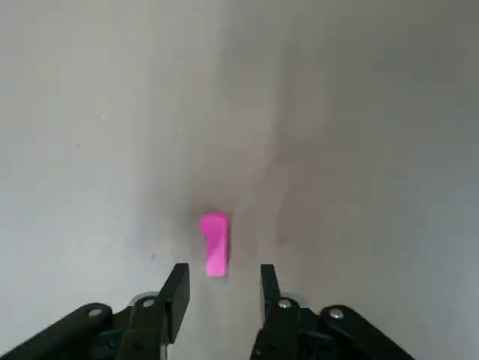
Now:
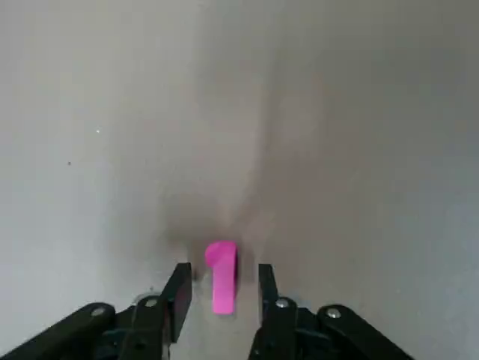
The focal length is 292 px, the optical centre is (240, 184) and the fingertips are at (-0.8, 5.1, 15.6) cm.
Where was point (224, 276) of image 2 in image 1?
[216, 242]
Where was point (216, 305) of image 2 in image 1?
[210, 268]
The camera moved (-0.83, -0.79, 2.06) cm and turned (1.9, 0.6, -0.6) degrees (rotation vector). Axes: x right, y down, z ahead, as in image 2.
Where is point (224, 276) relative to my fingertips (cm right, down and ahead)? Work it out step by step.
In image 1: (216, 242)
Lens distortion: small
Without the rotation = (216, 242) rotated by (-1.9, -0.6, 0.6) degrees = (212, 252)
Parallax in y = 252 - 276 = -24 px
Pixels from centre = 252 - 184 = 68 px
Depth = (focal length * move down - pixels from centre * move ahead) / parallax = (292 * (-0.79) - 68 * 2.06) / (-24) = (-230.68 - 140.08) / (-24) = -370.76 / (-24) = 15.4 cm
Right of the camera = (x - centre x) * depth / focal length = (224 - 240) * 15.4 / 292 = -0.8 cm
Down from the camera = (y - centre y) * depth / focal length = (276 - 184) * 15.4 / 292 = 4.9 cm
Offset = (right, down, depth) - fingertips = (-0.8, 4.9, 15.4) - (-0.8, 5.1, 15.6) = (0.0, -0.2, -0.2) cm
Between the fingers? yes
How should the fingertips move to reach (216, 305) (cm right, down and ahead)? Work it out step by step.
In image 1: (210, 268)
Lens distortion: small
Without the rotation = (210, 268) rotated by (-1.9, -0.6, 0.6) degrees = (206, 278)
Parallax in y = 278 - 305 = -27 px
Pixels from centre = 278 - 184 = 94 px
Depth = (focal length * move down - pixels from centre * move ahead) / parallax = (292 * (-0.79) - 94 * 2.06) / (-27) = (-230.68 - 193.64) / (-27) = -424.32 / (-27) = 15.7 cm
Right of the camera = (x - centre x) * depth / focal length = (216 - 240) * 15.7 / 292 = -1.3 cm
Down from the camera = (y - centre y) * depth / focal length = (305 - 184) * 15.7 / 292 = 6.5 cm
Offset = (right, down, depth) - fingertips = (-1.3, 6.5, 15.7) - (-0.8, 5.1, 15.6) = (-0.5, 1.4, 0.1) cm
Between the fingers? maybe
